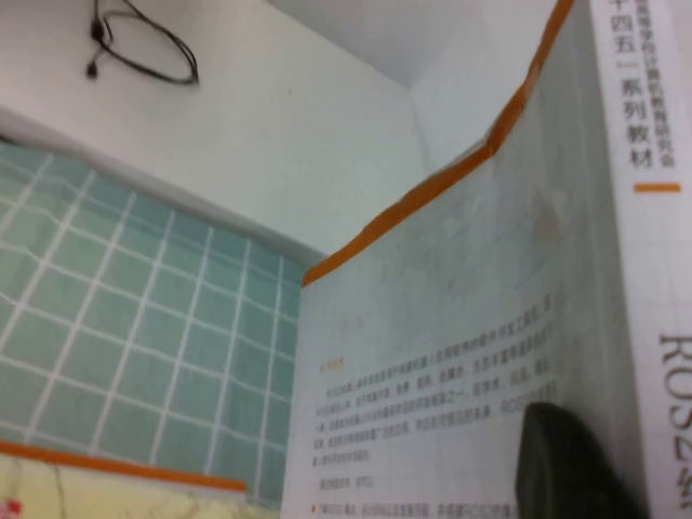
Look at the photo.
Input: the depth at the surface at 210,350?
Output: 0.500 meters.
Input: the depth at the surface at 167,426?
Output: 0.434 meters.
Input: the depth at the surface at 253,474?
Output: 0.444 meters.
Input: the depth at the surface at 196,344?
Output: 0.497 meters.
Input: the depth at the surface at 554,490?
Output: 0.083 meters.
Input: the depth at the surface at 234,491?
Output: 0.406 meters.
